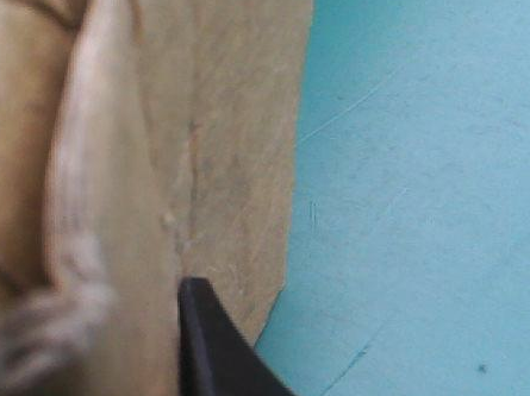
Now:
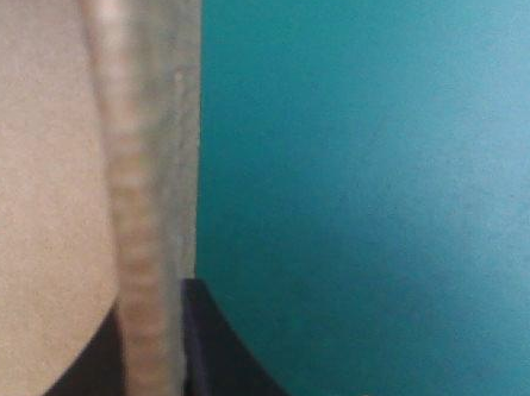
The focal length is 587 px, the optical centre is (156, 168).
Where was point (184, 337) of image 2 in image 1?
on the gripper
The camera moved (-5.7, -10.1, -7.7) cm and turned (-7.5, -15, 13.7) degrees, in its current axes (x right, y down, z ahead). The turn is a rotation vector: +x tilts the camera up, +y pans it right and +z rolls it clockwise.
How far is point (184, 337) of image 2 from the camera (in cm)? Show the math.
In image 1: it moves with the camera, so can't triangulate
Depth by eye ≈ 9.6 cm
